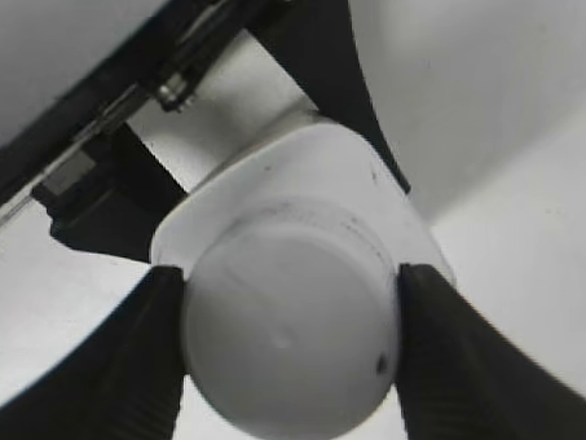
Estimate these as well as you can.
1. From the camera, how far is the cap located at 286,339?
103 millimeters
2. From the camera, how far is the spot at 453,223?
222 millimeters
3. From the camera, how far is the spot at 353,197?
125 millimeters
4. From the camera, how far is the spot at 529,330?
227 millimeters
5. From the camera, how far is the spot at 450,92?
213 millimeters
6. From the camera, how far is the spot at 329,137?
128 millimeters
